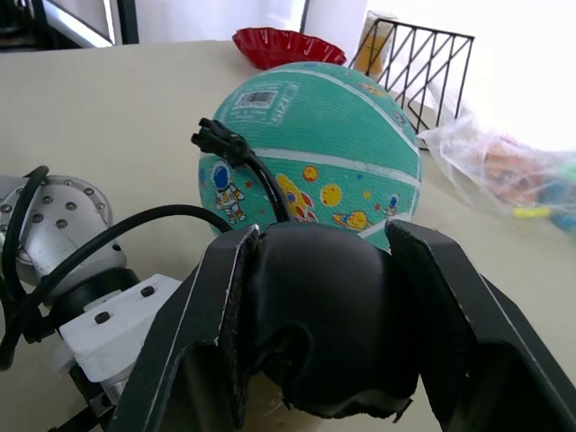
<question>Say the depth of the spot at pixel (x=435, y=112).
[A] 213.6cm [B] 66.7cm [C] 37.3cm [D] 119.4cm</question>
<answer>[B]</answer>
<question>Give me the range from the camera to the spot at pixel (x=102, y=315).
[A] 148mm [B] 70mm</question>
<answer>[A]</answer>
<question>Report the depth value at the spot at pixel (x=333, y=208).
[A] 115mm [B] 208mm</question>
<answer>[B]</answer>
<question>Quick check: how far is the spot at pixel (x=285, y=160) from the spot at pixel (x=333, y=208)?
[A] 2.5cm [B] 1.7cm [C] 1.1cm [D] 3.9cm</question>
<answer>[D]</answer>
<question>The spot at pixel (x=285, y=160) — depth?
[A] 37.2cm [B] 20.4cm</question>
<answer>[B]</answer>
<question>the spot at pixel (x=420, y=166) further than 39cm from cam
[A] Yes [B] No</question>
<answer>[B]</answer>
